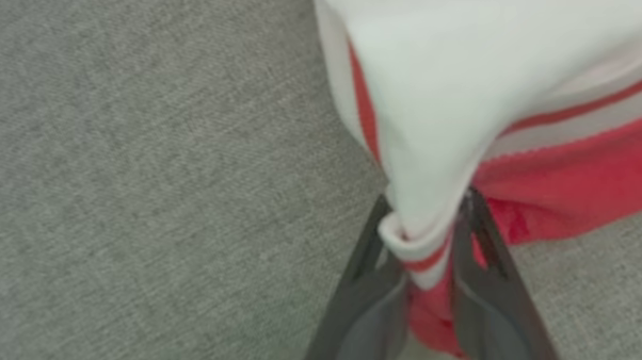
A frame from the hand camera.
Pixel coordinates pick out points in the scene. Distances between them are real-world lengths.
direct distance the spot at pixel [517, 201]–the spot at pixel [118, 151]	0.10 metres
estimated depth of the spot at pixel [118, 151]	0.13 metres
the spot at pixel [517, 201] observed depth	0.11 metres
estimated depth of the spot at pixel [14, 10]	0.14 metres
